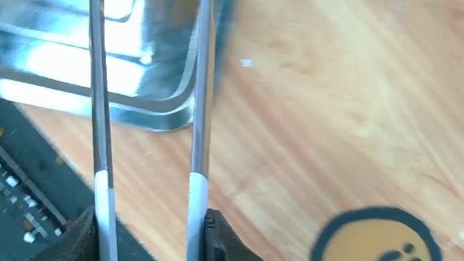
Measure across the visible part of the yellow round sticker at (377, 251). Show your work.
Actual size ≈ 8.7 cm
Opposite edges: (312, 251), (440, 251)
Apparent size = 440 − 312 = 128 px
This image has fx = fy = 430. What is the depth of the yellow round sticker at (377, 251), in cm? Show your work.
Distance = focal length × actual size ÷ apparent size = 430 × 8.7 ÷ 128 = 29.2 cm
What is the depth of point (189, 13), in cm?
28.6
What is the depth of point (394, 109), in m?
0.286
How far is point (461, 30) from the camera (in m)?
0.277
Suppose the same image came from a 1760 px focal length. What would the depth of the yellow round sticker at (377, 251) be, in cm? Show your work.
Distance = focal length × actual size ÷ apparent size = 1760 × 8.7 ÷ 128 = 119.6 cm
